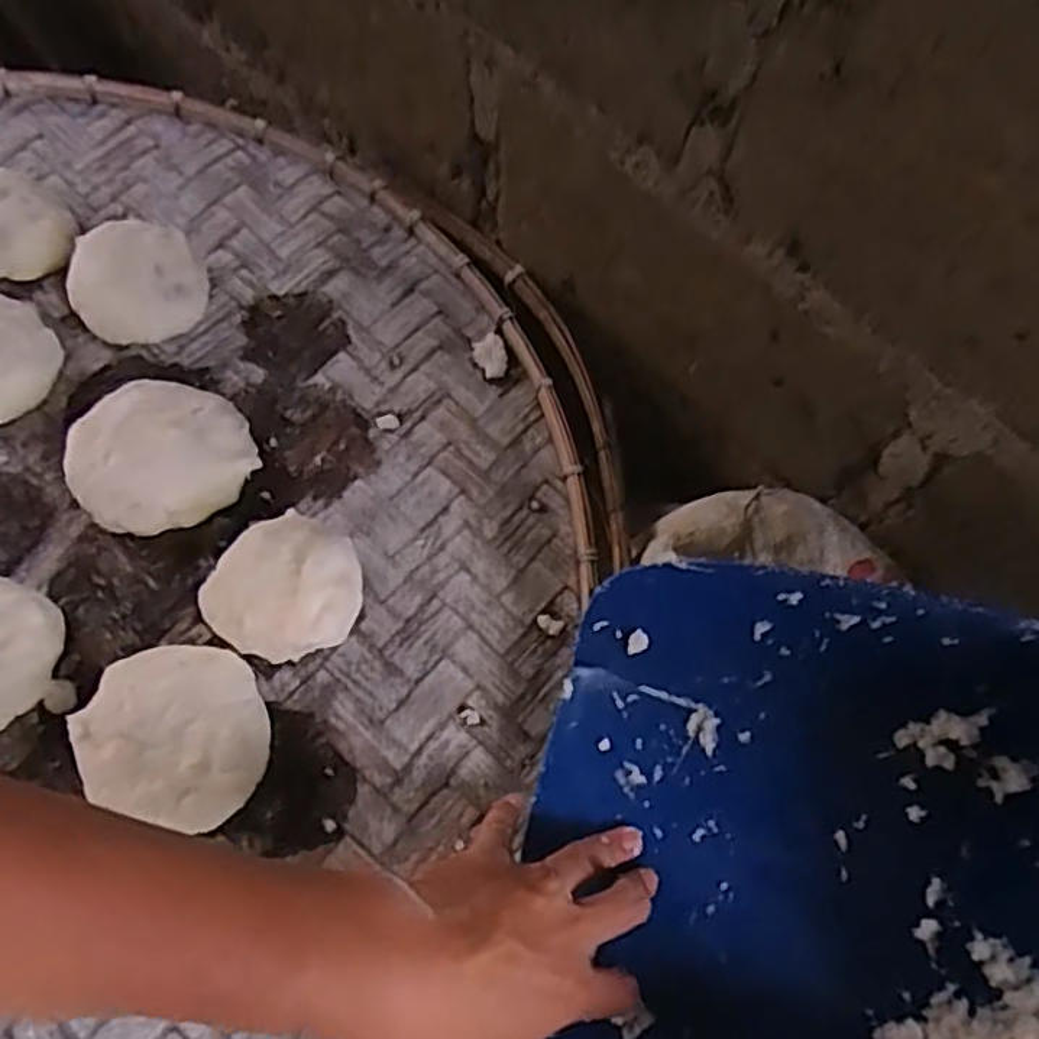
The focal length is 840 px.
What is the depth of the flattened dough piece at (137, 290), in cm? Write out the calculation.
Edge pixels: (65, 283), (210, 284)
True size ~ 9.9 cm
Size in pixels = sqrt((210 - 65)**2 + (284 - 283)**2) = 145 px
Depth = focal length * true size / size in pixels = 840 * 9.9 / 145 = 57.4 cm
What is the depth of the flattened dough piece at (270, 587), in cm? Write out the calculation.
Edge pixels: (198, 591), (363, 591)
True size ~ 9.7 cm
Size in pixels = 363 - 198 = 165 px
Depth = focal length * true size / size in pixels = 840 * 9.7 / 165 = 49.4 cm
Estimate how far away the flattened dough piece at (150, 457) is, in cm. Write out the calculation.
Edge pixels: (62, 463), (262, 462)
True size ~ 12.2 cm
Size in pixels = sqrt((262 - 62)**2 + (463 - 462)**2) = 200 px
Depth = focal length * true size / size in pixels = 840 * 12.2 / 200 = 51.2 cm
